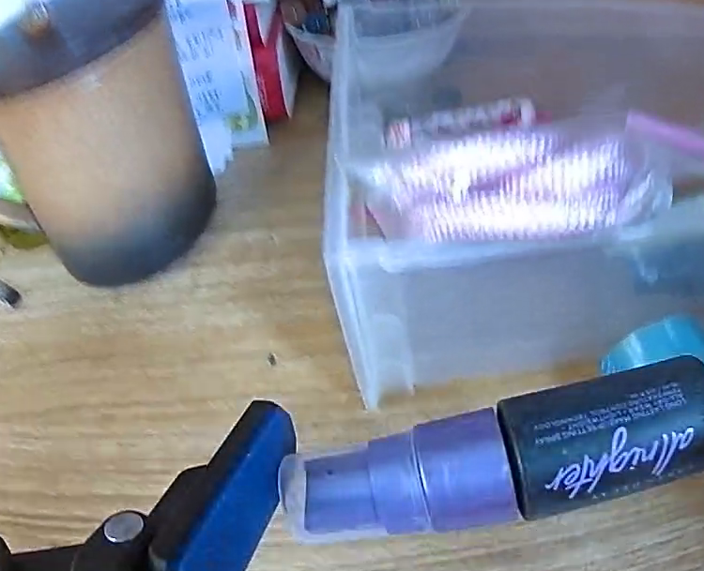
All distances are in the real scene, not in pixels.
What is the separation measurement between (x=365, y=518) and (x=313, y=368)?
0.370 feet

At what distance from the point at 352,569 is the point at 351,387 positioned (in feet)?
0.22

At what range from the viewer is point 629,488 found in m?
0.10

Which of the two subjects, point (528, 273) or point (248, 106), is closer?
point (528, 273)

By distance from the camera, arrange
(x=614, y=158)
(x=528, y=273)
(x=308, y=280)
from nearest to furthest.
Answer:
1. (x=614, y=158)
2. (x=528, y=273)
3. (x=308, y=280)

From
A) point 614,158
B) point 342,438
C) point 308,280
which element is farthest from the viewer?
point 308,280

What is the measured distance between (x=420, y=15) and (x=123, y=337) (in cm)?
19.5

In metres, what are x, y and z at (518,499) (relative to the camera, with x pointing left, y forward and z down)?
(-0.029, 0.099, 0.040)

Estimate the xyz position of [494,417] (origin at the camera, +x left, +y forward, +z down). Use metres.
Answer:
(-0.026, 0.105, 0.025)

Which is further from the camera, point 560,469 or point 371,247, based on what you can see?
point 371,247

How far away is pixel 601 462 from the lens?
0.09 meters

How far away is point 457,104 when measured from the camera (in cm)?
29.2

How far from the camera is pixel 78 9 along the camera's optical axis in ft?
0.63

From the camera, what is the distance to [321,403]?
204 millimetres

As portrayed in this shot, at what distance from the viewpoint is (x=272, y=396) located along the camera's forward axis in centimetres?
20.8

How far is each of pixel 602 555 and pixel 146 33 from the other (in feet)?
0.76

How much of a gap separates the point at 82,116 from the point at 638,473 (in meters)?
0.20

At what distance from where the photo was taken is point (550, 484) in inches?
3.75

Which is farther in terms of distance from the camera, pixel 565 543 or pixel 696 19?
pixel 696 19

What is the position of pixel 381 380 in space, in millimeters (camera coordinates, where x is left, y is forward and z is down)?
(-9, 192, 32)

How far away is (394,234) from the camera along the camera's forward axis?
5.63 inches

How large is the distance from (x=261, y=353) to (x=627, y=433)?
15.4cm

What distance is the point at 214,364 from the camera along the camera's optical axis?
0.22 m
